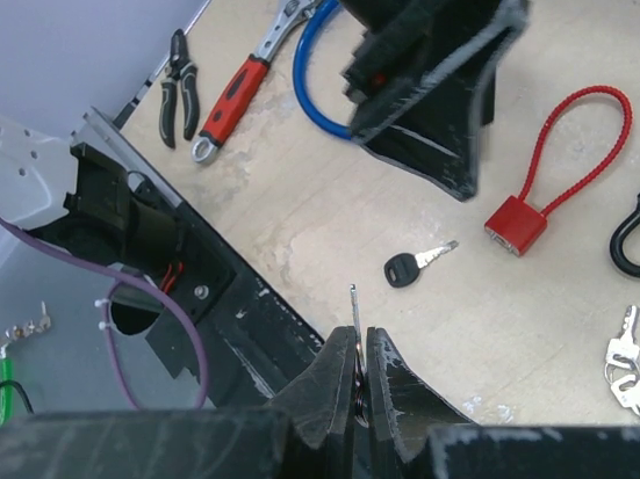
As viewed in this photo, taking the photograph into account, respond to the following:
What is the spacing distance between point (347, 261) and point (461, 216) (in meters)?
0.105

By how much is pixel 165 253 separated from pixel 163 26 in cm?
37.8

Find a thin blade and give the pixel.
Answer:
[354,306]

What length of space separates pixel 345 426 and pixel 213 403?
41.1 cm

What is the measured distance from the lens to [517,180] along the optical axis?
376 millimetres

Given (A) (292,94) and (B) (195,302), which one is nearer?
(B) (195,302)

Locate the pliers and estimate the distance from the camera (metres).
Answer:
(189, 103), 0.609 metres

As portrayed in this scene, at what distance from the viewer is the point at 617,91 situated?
346 millimetres

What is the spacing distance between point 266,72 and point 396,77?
0.364 m

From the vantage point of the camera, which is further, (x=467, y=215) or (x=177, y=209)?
(x=177, y=209)

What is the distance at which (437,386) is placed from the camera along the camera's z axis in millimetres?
361

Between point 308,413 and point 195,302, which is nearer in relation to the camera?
point 308,413

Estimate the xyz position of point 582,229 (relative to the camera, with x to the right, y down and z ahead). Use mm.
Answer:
(185, -8, 338)

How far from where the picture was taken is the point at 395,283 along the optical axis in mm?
399

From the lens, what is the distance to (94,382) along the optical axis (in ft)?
1.810

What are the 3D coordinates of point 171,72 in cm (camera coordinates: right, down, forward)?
(-18.2, -20.7, 65.0)

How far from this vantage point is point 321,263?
451mm

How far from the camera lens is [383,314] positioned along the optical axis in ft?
1.321

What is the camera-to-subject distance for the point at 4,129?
0.379 metres
